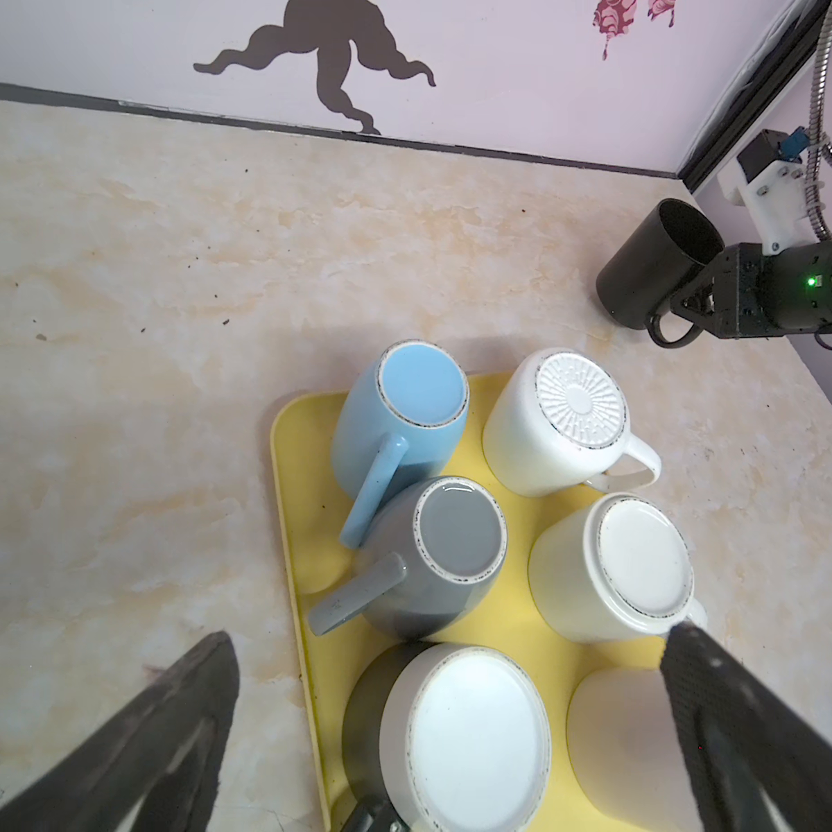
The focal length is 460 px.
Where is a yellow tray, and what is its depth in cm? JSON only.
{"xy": [505, 625], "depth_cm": 32.9}
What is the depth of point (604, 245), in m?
0.589
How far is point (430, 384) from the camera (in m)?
0.275
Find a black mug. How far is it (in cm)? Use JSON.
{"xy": [661, 258], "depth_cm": 43.3}
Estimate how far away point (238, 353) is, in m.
0.357
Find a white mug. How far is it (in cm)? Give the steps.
Position in the image: (611, 559)
Endpoints: (529, 585), (689, 554)
Span in the image = sqrt((689 - 529)^2 + (585 - 554)^2) = 163 px
Real span: about 10.8 cm
Depth = focal length * real span / span in the image = 460 * 10.8 / 163 = 30.5 cm
